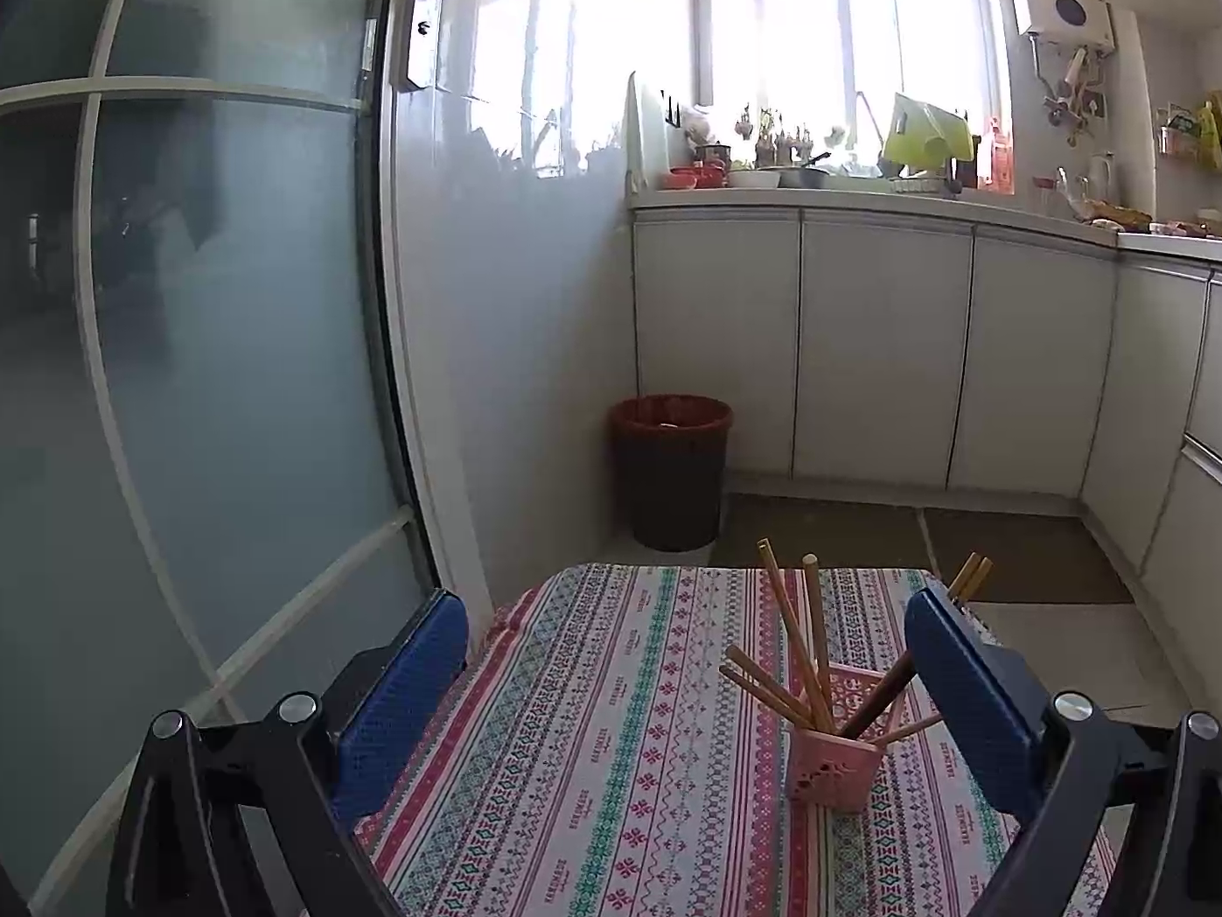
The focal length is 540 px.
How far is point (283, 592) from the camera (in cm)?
30.2
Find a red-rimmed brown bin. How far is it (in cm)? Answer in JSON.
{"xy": [670, 473], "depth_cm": 112.3}
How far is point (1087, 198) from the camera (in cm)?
114.1
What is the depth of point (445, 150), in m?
0.559
